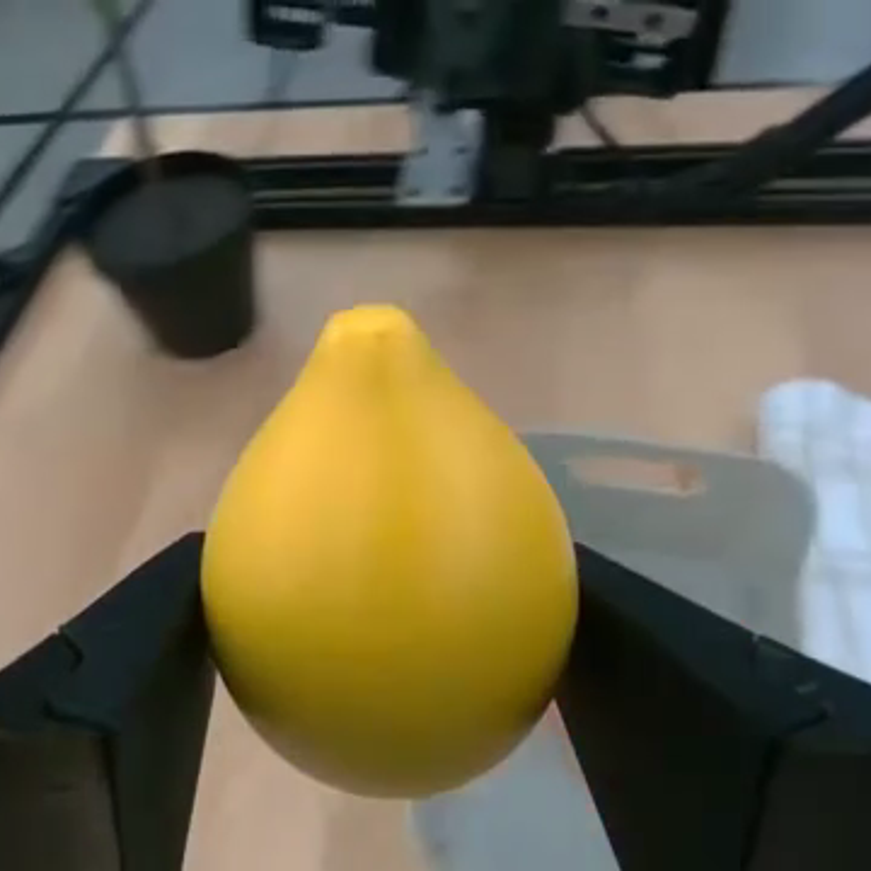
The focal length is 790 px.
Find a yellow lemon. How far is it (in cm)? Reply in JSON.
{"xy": [393, 577], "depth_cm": 7.3}
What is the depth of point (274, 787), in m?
0.350
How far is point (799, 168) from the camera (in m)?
0.526
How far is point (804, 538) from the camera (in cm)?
32.4
